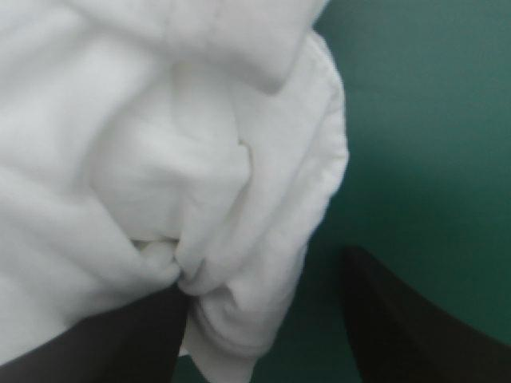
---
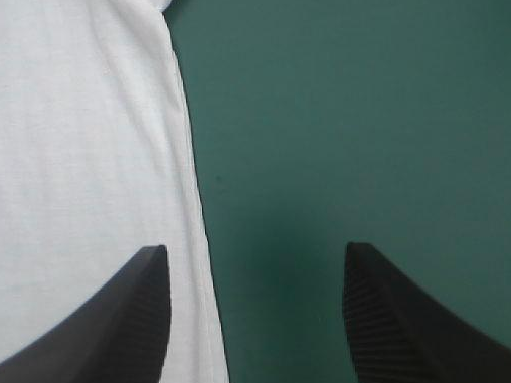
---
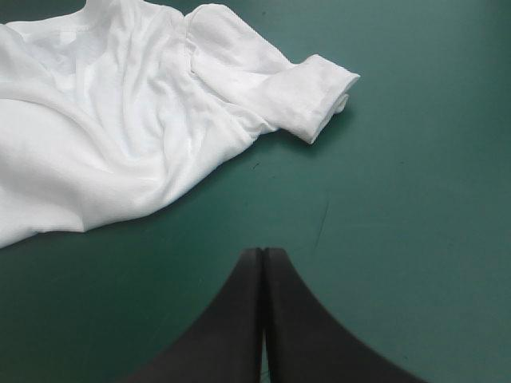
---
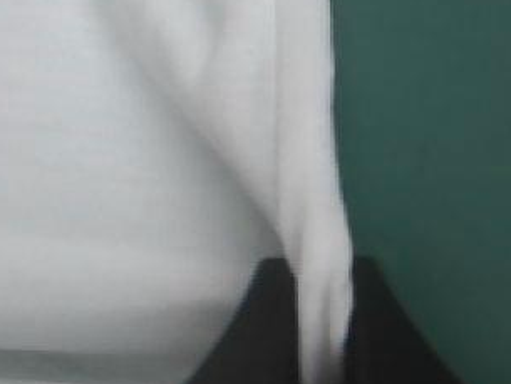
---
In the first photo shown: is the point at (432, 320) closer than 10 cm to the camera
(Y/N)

Y

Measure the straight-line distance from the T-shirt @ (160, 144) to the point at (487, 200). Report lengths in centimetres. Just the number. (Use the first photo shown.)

8.7

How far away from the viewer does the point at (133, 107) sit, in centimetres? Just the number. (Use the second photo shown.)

32.5

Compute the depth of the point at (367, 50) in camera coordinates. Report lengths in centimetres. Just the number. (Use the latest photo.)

18.9

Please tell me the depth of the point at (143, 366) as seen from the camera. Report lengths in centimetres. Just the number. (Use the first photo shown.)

8.4

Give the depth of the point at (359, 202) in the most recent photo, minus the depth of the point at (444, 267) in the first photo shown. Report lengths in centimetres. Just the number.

7.1

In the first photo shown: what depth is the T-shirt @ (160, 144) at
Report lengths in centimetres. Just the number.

7.7

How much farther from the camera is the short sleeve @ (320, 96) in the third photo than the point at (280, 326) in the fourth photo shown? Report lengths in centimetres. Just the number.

19.6

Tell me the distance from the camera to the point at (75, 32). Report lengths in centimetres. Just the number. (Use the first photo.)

7.1

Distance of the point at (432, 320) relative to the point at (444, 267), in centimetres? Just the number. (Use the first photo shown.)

4.1

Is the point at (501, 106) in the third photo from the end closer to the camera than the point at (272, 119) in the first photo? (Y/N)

N

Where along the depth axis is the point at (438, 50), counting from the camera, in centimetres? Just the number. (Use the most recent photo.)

18.9

